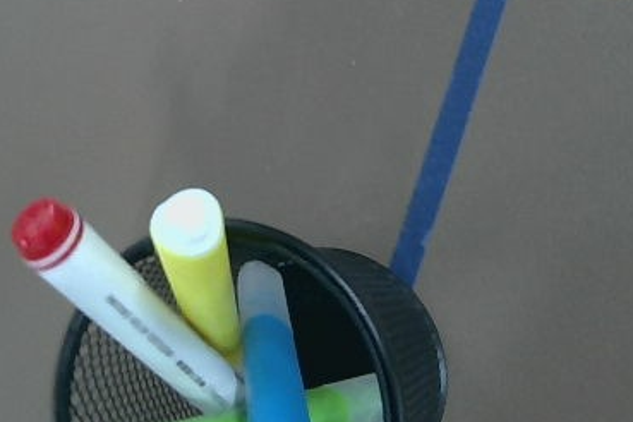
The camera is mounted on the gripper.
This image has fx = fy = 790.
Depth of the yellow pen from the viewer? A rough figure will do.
approx. 0.18 m
